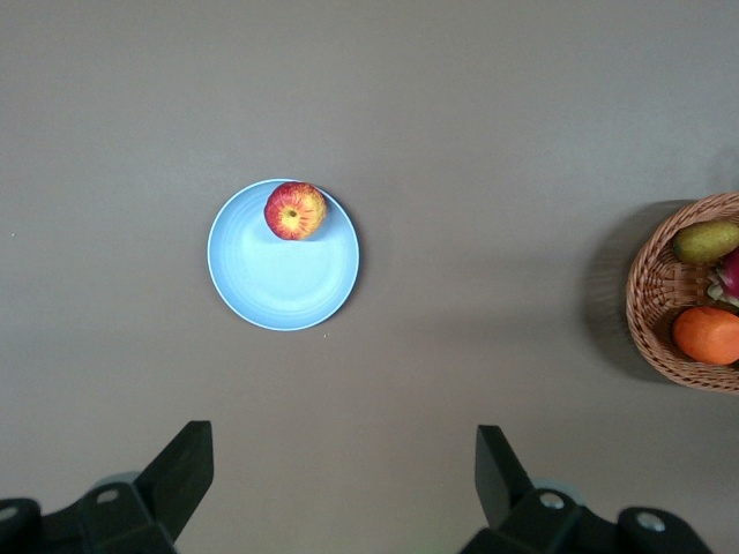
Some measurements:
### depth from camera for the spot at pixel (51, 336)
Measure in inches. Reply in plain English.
I'd say 24.9 inches.

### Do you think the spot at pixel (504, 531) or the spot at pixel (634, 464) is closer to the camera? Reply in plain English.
The spot at pixel (504, 531).

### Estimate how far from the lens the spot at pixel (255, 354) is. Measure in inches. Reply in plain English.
Approximately 24.7 inches.

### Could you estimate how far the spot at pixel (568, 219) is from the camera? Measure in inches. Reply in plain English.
Looks like 23.1 inches.

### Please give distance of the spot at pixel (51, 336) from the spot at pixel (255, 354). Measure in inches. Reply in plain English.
~11.6 inches

